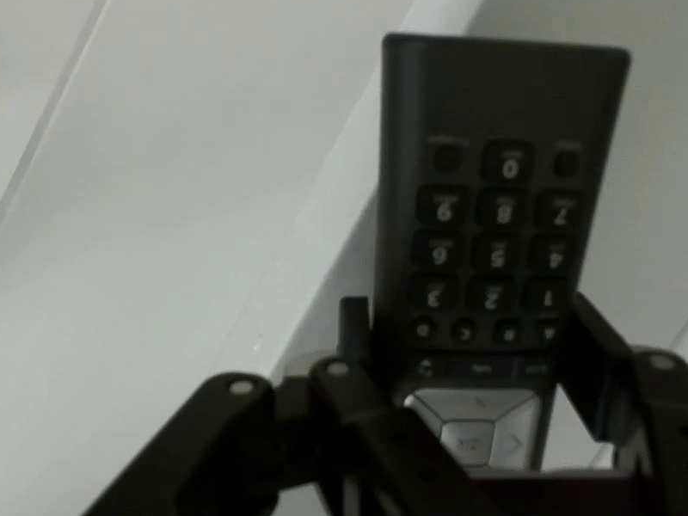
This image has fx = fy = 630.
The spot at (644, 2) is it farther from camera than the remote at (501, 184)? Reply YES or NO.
YES.
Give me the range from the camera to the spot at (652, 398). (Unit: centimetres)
10.7cm.
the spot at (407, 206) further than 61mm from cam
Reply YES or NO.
YES.
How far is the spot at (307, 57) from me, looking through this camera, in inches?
17.8in.
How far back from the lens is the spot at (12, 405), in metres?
0.460m.
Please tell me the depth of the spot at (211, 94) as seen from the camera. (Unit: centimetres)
42.4cm.
